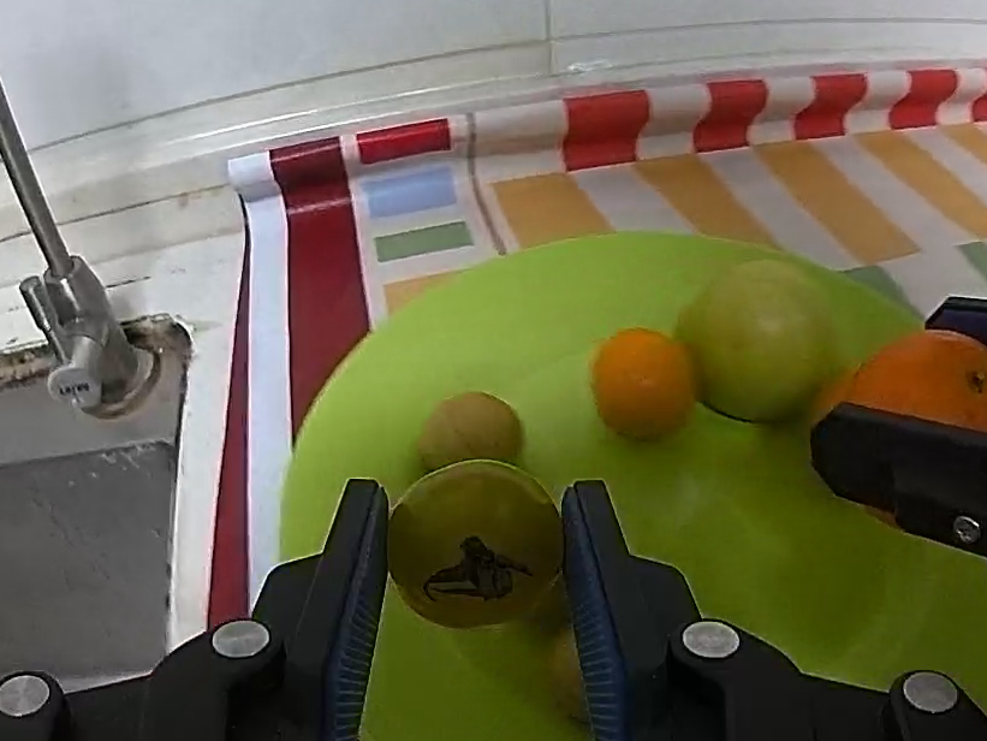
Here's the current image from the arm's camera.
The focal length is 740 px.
[request] From the camera's view, the space between the green apple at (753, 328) and the yellow-green fruit at (471, 535) lies on which side of the yellow-green fruit at (471, 535), right or left?
[reply] Right.
[request] Turn this photo 90° to the right: does the green apple end up above or below the yellow-green fruit at (471, 535)?
[reply] Below.
[request] In normalised coordinates running from -1 at the left edge to +1 at the right edge, is the lime green plate at (858, 600)'s horizontal coordinate positive or negative?
[reply] Positive.
[request] When rendering a z-buffer whose values increase with distance from the camera, which has the larger value, the green apple or the yellow-green fruit at (471, 535)?
[reply] The green apple.
[request] Would it be correct to say the yellow-green fruit at (471, 535) sits farther from the lens than the orange at (646, 372)?
[reply] No.
[request] If the picture were mirrored top-to-bottom, would the yellow-green fruit at (471, 535) then sit nearer the top edge than the green apple?
[reply] Yes.
